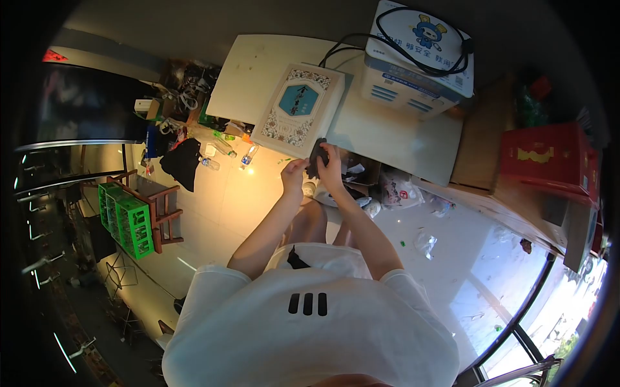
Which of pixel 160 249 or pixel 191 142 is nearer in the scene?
pixel 160 249

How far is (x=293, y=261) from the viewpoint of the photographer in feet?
1.59

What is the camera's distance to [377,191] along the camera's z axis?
132.3 centimetres

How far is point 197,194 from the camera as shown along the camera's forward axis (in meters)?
1.61

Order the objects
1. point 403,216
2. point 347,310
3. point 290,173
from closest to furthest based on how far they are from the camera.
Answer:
point 347,310 < point 290,173 < point 403,216

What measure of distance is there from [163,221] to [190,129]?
891mm

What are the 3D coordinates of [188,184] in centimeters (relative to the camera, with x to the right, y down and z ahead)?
(-118.4, -7.4, 159.9)

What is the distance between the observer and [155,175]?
5.468ft

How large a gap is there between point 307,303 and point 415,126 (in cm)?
63.5

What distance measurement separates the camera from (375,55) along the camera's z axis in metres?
0.32

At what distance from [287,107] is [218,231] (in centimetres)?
143.7

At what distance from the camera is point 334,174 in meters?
0.50

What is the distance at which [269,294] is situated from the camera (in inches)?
11.40

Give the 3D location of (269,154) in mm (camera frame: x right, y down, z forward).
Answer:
(-333, -287, 1455)

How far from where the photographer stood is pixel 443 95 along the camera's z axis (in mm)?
349

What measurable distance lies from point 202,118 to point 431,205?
6.224 ft

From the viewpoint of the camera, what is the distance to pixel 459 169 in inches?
22.00

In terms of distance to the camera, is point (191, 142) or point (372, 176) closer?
point (372, 176)

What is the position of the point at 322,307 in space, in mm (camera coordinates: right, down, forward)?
(14, 176, 269)

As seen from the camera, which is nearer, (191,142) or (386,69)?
(386,69)

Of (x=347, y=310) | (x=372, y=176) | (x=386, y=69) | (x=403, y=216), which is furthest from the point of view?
(x=403, y=216)

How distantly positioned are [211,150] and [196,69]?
72.4cm

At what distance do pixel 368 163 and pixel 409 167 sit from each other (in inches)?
25.38
